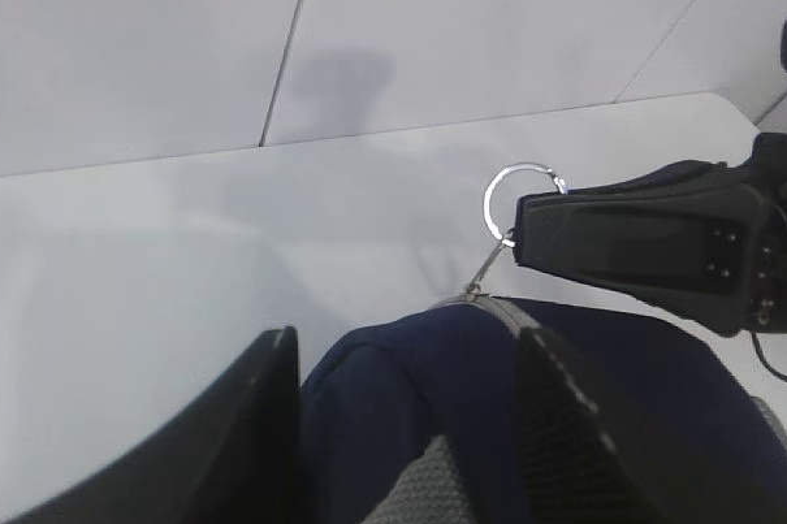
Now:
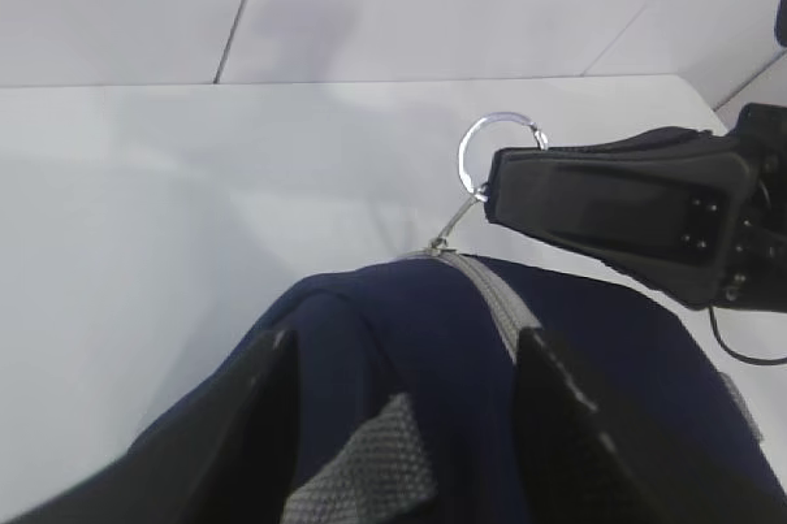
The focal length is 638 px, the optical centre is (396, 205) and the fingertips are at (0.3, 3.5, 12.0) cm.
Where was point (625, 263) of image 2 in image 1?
[654, 296]
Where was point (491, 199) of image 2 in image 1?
[518, 244]
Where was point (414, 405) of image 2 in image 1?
[453, 445]
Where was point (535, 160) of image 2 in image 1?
[556, 205]
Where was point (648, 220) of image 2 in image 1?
[671, 253]
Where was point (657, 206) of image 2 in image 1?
[678, 239]
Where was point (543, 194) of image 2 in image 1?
[566, 236]
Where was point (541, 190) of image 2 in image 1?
[564, 233]
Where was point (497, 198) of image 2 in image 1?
[523, 243]
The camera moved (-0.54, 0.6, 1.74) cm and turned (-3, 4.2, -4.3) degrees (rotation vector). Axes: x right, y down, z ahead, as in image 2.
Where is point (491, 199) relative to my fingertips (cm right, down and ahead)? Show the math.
Same point in image 1: (518, 244)
Lens distortion: small
Without the rotation = (518, 244) rotated by (3, -4.2, 4.3) degrees = (468, 217)
Shift in x = 468 - 491 = -23 px
Pixels from centre = 468 - 396 = 72 px
Depth = (focal length × move right - pixels from centre × move ahead) / shift = (638 × (-0.54) - 72 × 1.74) / (-23) = (-344.52 - 125.28) / (-23) = -469.8 / (-23) = 20.4 cm
Right of the camera = (x - centre x) × depth / focal length = (491 - 396) × 20.4 / 638 = 3.0 cm
Down from the camera = (y - centre y) × depth / focal length = (199 - 205) × 20.4 / 638 = -0.2 cm
From the fingertips = (right, down, depth) - fingertips = (3.0, -0.2, 20.4) - (0.3, 3.5, 12.0) = (2.7, -3.7, 8.4) cm
Between the fingers? no
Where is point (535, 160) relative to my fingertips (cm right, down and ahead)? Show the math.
Same point in image 1: (556, 205)
Lens distortion: small
Without the rotation = (556, 205) rotated by (3, -4.2, 4.3) degrees = (508, 182)
Shift in x = 508 - 535 = -27 px
Pixels from centre = 508 - 396 = 112 px
Depth = (focal length × move right - pixels from centre × move ahead) / shift = (638 × (-0.54) - 112 × 1.74) / (-27) = (-344.52 - 194.88) / (-27) = -539.4 / (-27) = 20.0 cm
Right of the camera = (x - centre x) × depth / focal length = (535 - 396) × 20.0 / 638 = 4.4 cm
Down from the camera = (y - centre y) × depth / focal length = (160 - 205) × 20.0 / 638 = -1.4 cm
From the fingertips = (right, down, depth) - fingertips = (4.4, -1.4, 20.0) - (0.3, 3.5, 12.0) = (4.1, -4.9, 8.0) cm
Between the fingers? no
